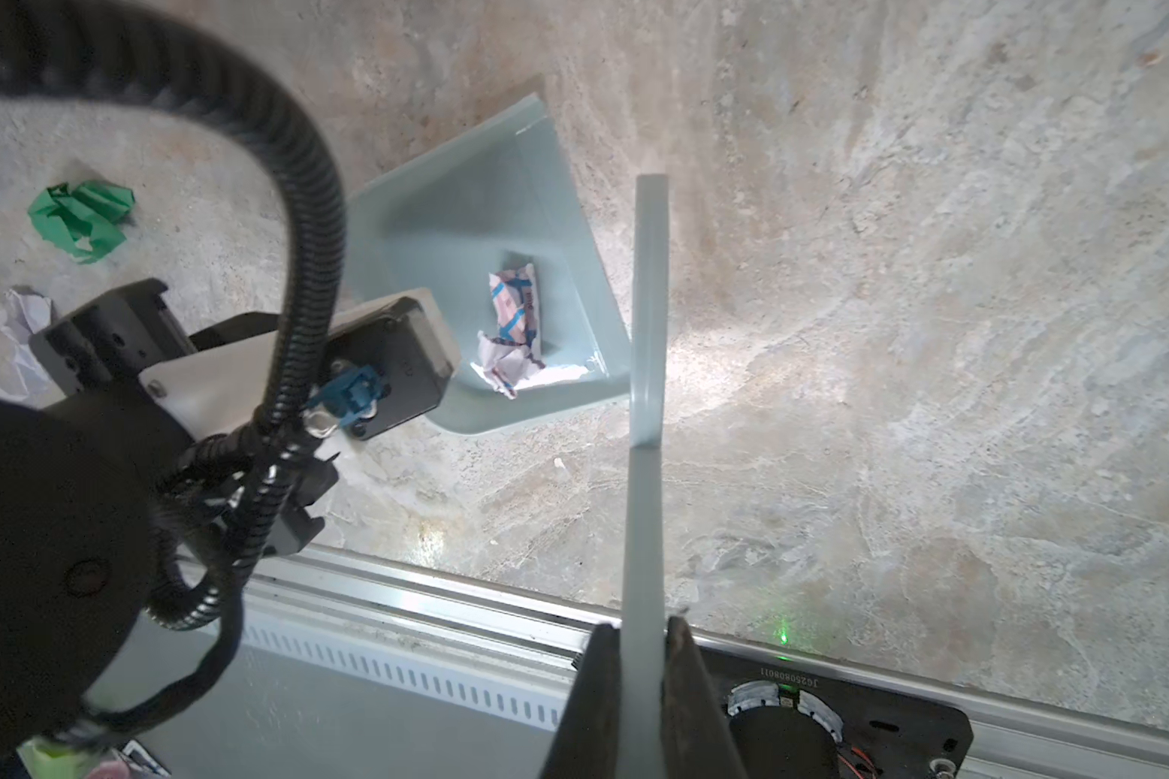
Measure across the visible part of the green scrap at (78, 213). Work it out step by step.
Physical size ≈ 3.9 cm
Opposite edges: (69, 253), (87, 181)
Size in the image = √((87 − 69)² + (253 − 181)²) = 74 px
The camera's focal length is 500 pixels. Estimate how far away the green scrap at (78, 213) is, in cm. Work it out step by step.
Distance from the camera = focal length × physical size / size in the image = 500 × 3.9 / 74 = 26.4 cm
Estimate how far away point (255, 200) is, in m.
0.265
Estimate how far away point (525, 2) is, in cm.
19.8
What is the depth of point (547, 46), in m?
0.202
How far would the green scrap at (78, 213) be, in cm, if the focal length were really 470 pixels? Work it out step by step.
Distance from the camera = focal length × physical size / size in the image = 470 × 3.9 / 74 = 24.8 cm
